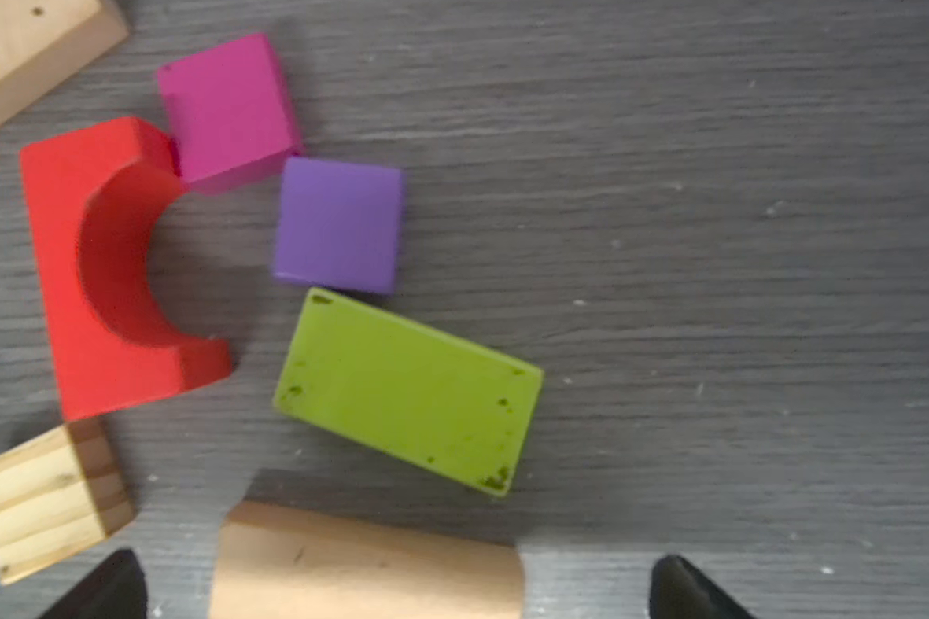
<question>Depth estimate for the magenta cube near 228,110, please.</question>
<answer>~13.3 cm</answer>
<question>Does the purple cube near 338,224 have a width larger than 1 cm? True or false?</question>
<answer>True</answer>
<question>Q: distance between the grained tan cube near 49,497 and the short tan plank near 367,591?</question>
<answer>~8.3 cm</answer>
<question>Depth of the red arch near 86,269 from the viewer?</question>
<answer>~12.3 cm</answer>
<question>Give the depth of the table near 822,130 relative to the camera.</question>
<answer>~13.7 cm</answer>
